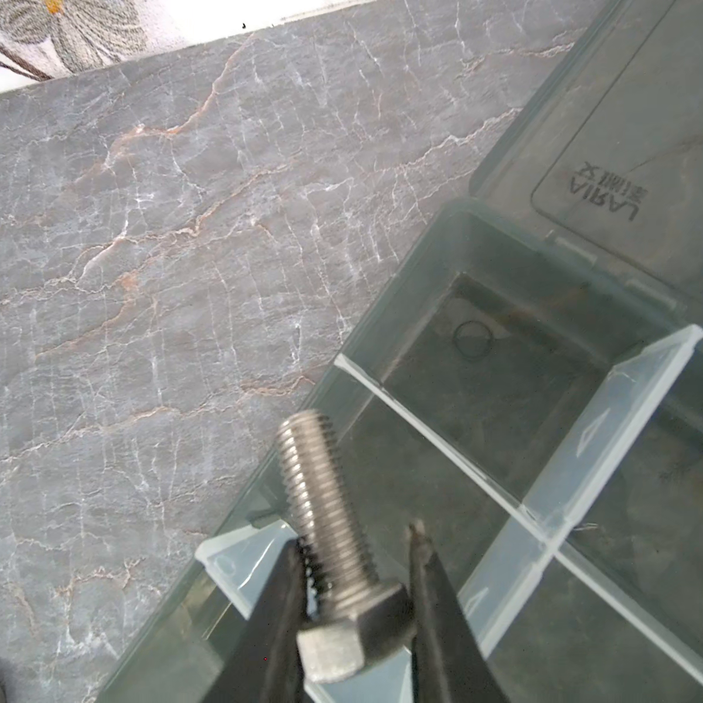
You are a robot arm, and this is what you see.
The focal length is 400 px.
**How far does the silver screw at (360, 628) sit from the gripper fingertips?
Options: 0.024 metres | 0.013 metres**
0.024 metres

